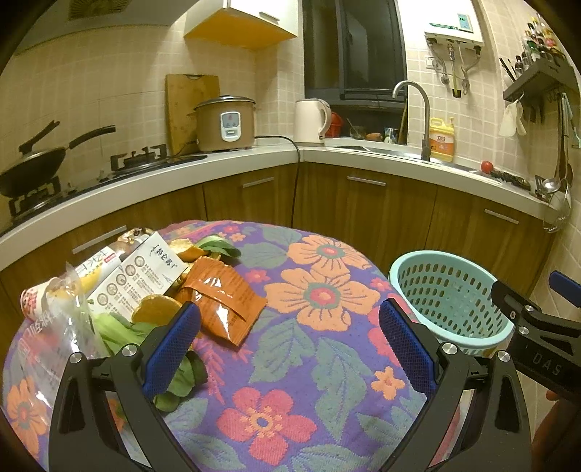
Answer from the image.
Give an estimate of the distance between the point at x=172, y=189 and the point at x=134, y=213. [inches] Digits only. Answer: 4.3
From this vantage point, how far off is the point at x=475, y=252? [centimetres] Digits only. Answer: 56.3
